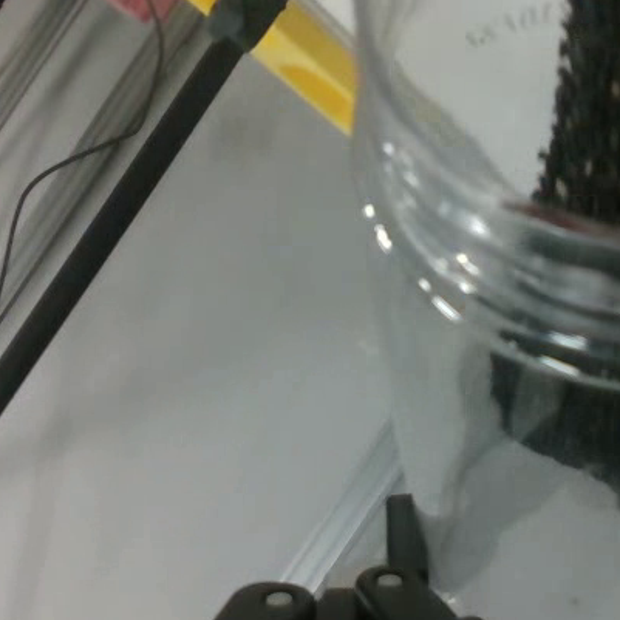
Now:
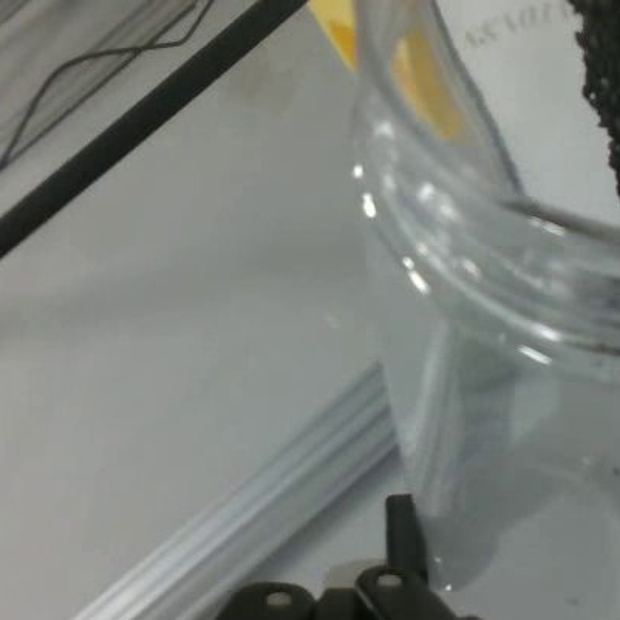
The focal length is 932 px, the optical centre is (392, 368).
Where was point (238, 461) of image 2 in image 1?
[305, 519]
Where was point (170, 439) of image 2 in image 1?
[236, 513]
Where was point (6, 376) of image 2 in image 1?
[71, 489]
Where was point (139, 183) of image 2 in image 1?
[148, 269]
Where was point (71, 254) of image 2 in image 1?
[102, 355]
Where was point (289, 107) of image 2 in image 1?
[269, 157]
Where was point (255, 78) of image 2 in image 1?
[231, 138]
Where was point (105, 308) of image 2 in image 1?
[146, 400]
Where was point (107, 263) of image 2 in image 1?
[137, 356]
